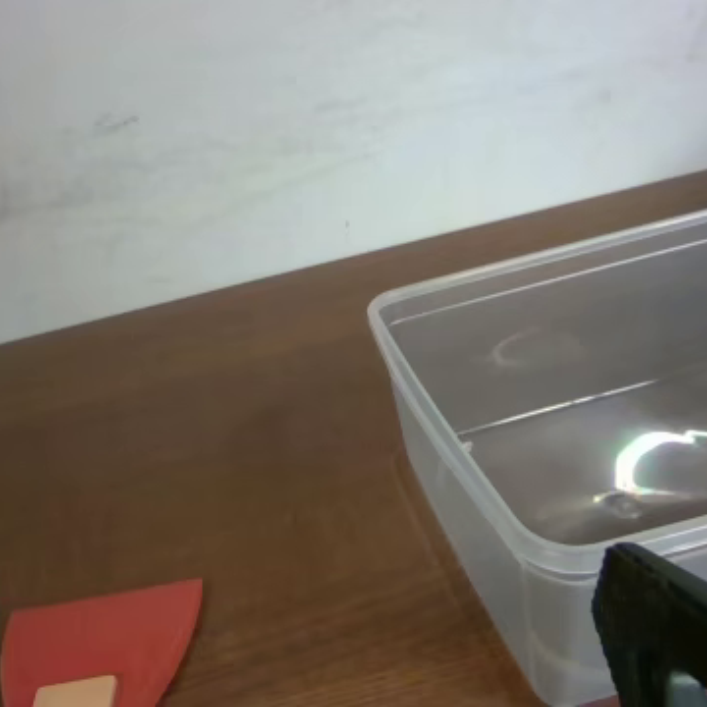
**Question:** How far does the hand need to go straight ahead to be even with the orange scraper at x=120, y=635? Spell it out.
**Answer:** thirteen centimetres

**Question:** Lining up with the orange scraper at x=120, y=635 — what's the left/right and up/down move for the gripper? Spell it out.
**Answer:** left by eight centimetres, down by seventeen centimetres

